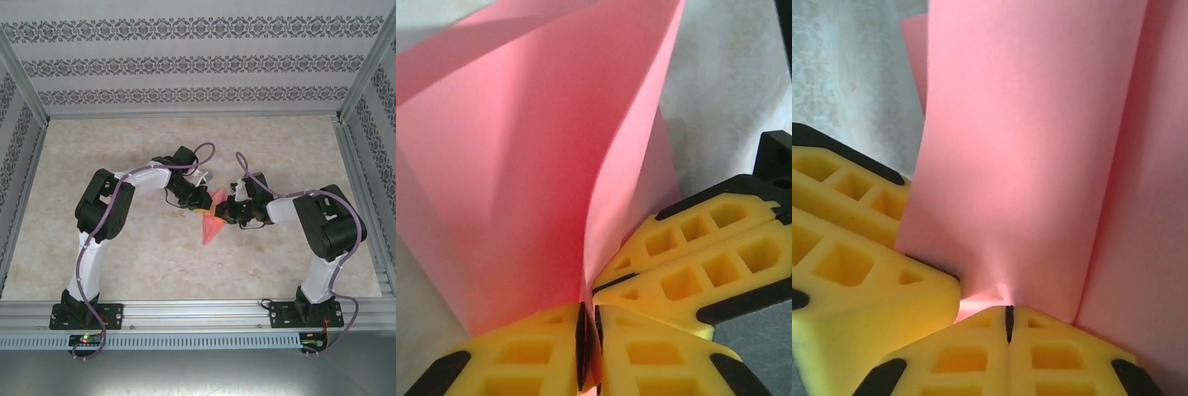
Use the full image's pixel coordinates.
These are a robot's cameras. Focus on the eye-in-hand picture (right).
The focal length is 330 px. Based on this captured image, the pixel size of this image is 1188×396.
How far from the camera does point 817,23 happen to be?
0.232 meters

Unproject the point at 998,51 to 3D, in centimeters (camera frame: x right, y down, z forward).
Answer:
(0.2, -2.9, 6.4)

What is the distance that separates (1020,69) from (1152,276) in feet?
0.154

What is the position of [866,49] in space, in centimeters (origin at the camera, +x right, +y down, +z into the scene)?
(-6.0, -7.2, 16.1)

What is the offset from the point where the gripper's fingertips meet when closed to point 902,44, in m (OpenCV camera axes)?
(-0.040, -0.096, 0.035)

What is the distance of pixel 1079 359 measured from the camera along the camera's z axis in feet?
0.214

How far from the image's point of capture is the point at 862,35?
162 millimetres

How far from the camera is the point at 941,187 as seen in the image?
0.264 ft

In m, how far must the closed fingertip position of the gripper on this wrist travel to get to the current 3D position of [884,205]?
0.052

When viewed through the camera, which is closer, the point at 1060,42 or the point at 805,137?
the point at 1060,42

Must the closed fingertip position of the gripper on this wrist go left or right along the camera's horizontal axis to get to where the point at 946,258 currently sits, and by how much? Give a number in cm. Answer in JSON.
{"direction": "left", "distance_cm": 1.8}

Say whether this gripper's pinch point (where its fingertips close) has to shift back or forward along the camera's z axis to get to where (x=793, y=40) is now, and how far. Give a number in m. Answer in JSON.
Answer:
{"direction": "forward", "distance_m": 0.236}

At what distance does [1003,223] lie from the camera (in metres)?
0.077

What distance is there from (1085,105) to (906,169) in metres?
0.105

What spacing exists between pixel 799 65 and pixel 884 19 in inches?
9.75

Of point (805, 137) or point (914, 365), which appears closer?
point (914, 365)

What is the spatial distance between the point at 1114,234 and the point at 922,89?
9.0cm

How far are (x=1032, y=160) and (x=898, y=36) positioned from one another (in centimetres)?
9.2

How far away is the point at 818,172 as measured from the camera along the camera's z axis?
0.327 ft

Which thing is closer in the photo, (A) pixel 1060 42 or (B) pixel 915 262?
(A) pixel 1060 42

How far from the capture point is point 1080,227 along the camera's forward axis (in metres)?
0.069

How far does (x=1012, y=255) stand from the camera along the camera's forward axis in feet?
0.262

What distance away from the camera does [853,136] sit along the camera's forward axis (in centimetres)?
21.3

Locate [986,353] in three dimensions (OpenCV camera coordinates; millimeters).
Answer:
(-1, 33, 68)

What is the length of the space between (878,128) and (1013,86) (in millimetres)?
123
